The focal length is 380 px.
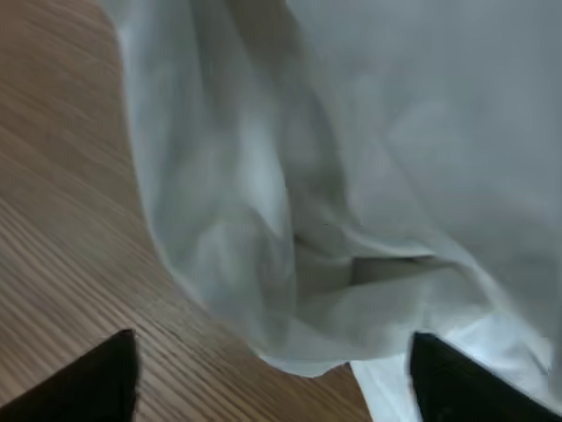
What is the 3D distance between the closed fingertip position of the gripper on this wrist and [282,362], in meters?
0.09

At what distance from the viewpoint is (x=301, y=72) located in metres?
0.17

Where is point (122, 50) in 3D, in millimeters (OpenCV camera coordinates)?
(-85, -86, 202)

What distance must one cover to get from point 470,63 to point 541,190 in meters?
0.06

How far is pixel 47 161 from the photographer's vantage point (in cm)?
22.4

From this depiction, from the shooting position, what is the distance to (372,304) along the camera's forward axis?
0.16 metres

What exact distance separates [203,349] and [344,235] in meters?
0.10

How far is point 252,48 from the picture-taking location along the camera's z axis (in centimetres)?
17.4

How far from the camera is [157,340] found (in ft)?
0.66

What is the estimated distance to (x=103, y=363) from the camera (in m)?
0.07

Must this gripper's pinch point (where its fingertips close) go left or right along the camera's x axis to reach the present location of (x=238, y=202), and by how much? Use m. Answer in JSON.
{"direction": "left", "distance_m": 0.020}

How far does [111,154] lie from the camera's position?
20.8cm

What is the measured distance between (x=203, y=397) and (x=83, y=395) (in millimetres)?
139

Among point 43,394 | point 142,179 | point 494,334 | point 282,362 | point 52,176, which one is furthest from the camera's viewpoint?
point 52,176

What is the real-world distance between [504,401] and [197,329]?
0.16 meters

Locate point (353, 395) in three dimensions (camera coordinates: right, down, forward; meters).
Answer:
(0.032, 0.081, 0.167)

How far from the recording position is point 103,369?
0.07 m

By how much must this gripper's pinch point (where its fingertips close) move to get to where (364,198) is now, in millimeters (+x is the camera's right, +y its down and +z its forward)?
(35, -40, 63)

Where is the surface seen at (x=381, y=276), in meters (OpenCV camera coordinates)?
(0.042, 0.027, 0.161)

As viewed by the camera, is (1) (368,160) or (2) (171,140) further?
(2) (171,140)

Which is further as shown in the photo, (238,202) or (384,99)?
(238,202)

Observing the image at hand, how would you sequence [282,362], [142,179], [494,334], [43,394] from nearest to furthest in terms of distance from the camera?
[43,394], [494,334], [282,362], [142,179]

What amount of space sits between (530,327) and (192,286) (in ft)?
0.48

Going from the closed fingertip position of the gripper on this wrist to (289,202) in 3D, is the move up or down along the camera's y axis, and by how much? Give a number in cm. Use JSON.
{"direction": "up", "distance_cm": 3.8}

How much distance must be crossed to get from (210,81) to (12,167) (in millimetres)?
148

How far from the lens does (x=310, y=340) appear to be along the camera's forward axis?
0.17 metres

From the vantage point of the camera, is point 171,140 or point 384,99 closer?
point 384,99
